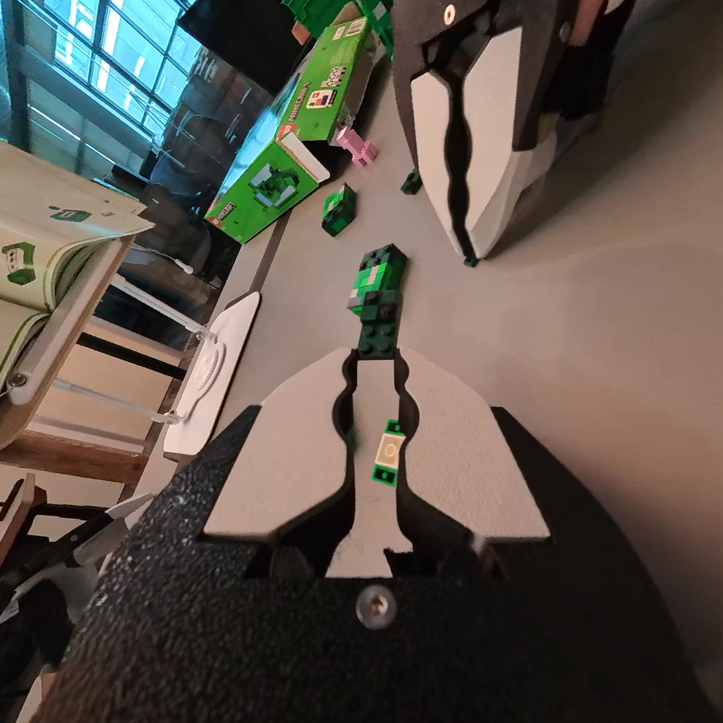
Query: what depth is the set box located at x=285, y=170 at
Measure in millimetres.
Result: Measured from the camera, the set box located at x=285, y=170 is 458 mm away.
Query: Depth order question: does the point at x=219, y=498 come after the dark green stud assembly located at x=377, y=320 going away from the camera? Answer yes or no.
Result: No.
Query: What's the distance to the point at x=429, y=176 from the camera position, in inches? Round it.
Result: From the lens, the point at x=429, y=176 is about 8 in away.
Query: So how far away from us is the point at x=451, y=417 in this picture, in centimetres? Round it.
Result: The point at x=451, y=417 lies at roughly 9 cm from the camera.
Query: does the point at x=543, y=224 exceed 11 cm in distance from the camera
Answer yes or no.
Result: Yes.
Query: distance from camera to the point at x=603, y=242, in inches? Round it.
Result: Looking through the camera, the point at x=603, y=242 is about 6 in away.
